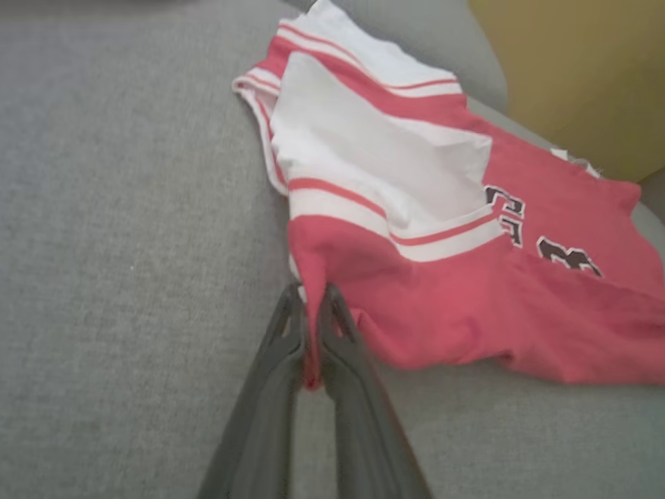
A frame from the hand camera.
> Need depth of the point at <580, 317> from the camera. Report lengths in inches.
The point at <580, 317> has a depth from the camera of 8.1 in.
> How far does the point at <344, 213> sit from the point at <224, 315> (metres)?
distance from the point at <224, 315> to the point at <344, 213> is roughly 0.058 m
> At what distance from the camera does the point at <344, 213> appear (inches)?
The point at <344, 213> lies at roughly 4.3 in from the camera.
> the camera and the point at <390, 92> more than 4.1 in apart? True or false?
True
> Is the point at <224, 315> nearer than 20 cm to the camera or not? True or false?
True
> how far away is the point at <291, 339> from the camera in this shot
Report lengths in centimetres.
Measured from the camera, the point at <291, 339> is 7.9 cm away.
